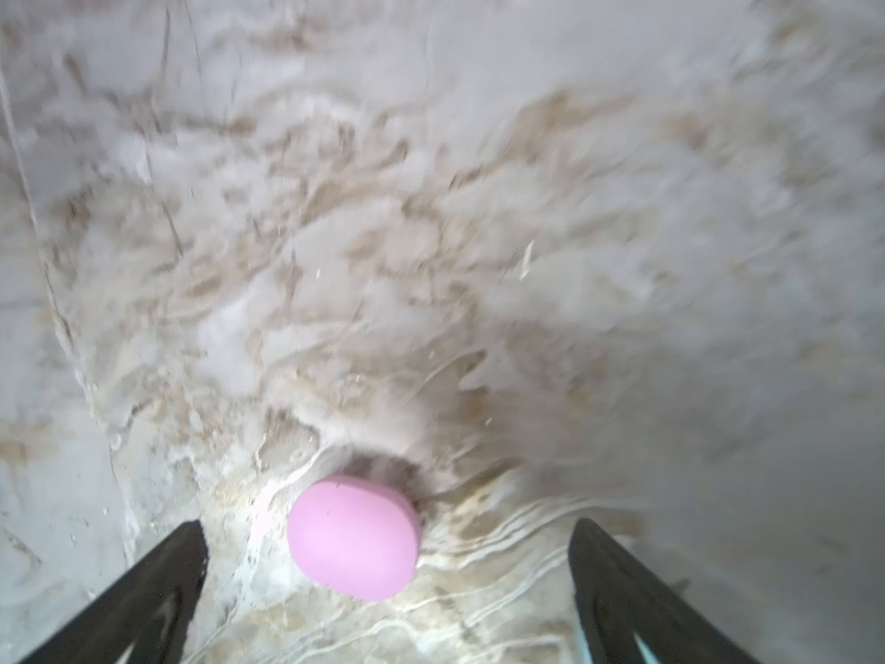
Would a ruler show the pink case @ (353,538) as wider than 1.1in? Yep
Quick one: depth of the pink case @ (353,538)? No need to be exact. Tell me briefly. The camera sees the pink case @ (353,538) at a depth of 17cm.
